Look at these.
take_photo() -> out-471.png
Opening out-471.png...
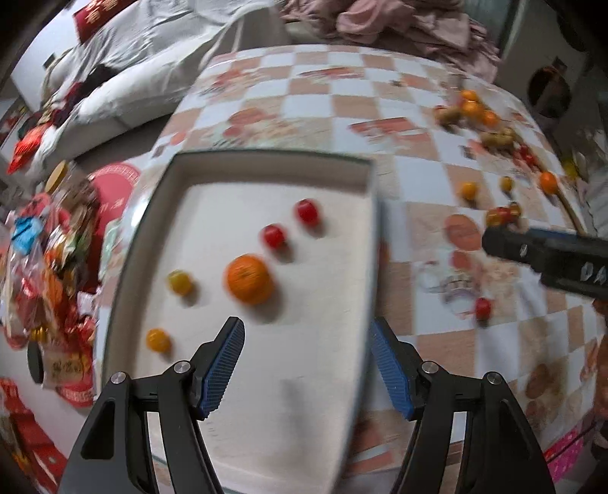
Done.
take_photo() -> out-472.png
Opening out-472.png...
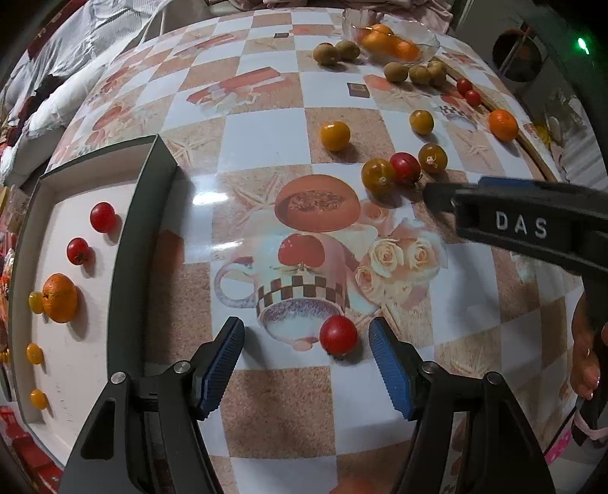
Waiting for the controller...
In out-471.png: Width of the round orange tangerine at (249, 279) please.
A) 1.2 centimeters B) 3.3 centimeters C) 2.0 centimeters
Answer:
B
